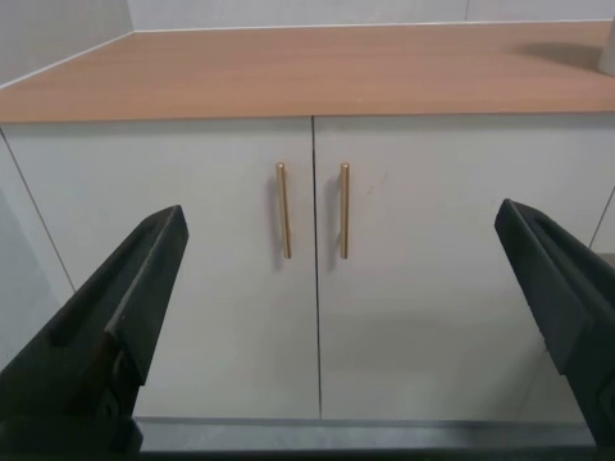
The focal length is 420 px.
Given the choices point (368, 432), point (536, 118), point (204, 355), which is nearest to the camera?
point (536, 118)

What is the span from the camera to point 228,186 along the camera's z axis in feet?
1.766

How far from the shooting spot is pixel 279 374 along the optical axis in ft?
2.490

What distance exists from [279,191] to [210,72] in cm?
22.9

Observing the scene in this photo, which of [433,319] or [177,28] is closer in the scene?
[433,319]

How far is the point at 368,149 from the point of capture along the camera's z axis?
1.646 feet

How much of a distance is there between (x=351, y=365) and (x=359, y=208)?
328mm

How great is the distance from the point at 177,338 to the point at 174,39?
0.592 m

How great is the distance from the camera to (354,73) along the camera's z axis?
1.878 ft

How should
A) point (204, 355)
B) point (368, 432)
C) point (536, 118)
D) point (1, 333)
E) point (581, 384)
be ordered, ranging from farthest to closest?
1. point (368, 432)
2. point (204, 355)
3. point (1, 333)
4. point (536, 118)
5. point (581, 384)

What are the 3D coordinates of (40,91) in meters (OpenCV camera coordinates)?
(-0.347, -0.181, 0.548)

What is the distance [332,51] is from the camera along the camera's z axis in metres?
0.703

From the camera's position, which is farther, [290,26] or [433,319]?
[290,26]

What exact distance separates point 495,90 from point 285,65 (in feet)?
0.975

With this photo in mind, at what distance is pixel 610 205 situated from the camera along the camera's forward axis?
1.756 feet

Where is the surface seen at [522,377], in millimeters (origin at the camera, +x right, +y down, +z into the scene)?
(389, 266, 745)

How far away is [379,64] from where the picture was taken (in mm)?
612

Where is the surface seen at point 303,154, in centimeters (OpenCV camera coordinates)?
(-0.4, -9.2, 50.9)

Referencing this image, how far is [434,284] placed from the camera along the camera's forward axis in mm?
624

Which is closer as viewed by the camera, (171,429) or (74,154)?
(74,154)

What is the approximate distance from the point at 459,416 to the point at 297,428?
34.3cm

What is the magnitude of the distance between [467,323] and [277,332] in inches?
12.15

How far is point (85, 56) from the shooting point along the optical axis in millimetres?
724
